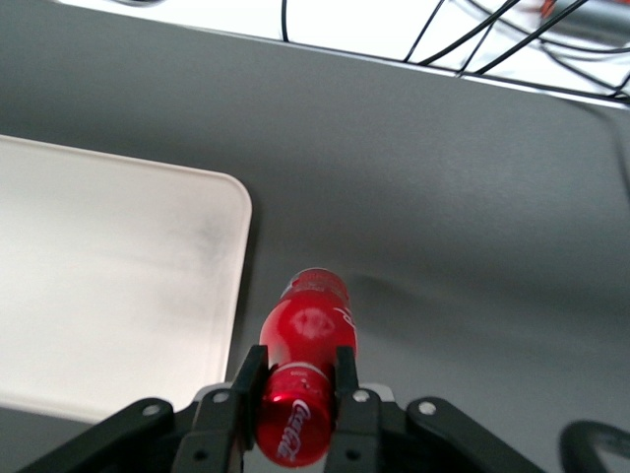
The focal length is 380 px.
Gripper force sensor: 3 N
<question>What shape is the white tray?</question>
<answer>rectangular with rounded corners</answer>
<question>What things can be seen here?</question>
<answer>red Coca-Cola bottle, white tray, black gripper, black wires, grey surface</answer>
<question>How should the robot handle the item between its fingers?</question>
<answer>Grip it firmly but gently, so that it doesn't get dented or slip.</answer>
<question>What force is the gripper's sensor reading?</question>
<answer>The gripper force sensor reads 3 N.</answer>
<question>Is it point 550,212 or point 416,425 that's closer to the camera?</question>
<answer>point 416,425</answer>
